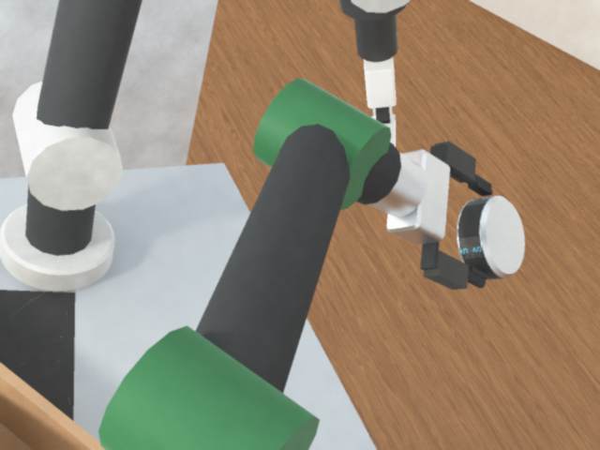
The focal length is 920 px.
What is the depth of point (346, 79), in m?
3.37
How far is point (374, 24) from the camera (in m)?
1.06
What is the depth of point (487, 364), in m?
2.44
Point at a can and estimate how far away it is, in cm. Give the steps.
Position in the image: (490, 236)
Endpoints: (485, 197), (495, 279)
Span in pixels = √((495 − 485)² + (279 − 197)²) = 83 px
True span ≈ 8.3 cm
Distance from the camera = focal length × true span / span in pixels = 920 × 8.3 / 83 = 92.0 cm
